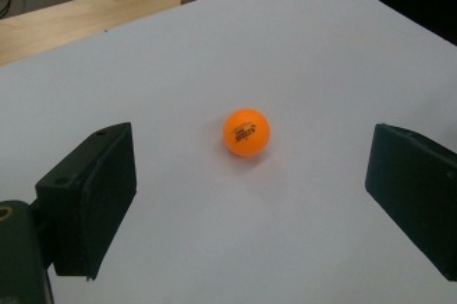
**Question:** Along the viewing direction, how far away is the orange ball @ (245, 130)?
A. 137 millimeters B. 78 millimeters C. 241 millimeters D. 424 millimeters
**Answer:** C

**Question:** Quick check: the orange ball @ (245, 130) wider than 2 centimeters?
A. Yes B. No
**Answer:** A

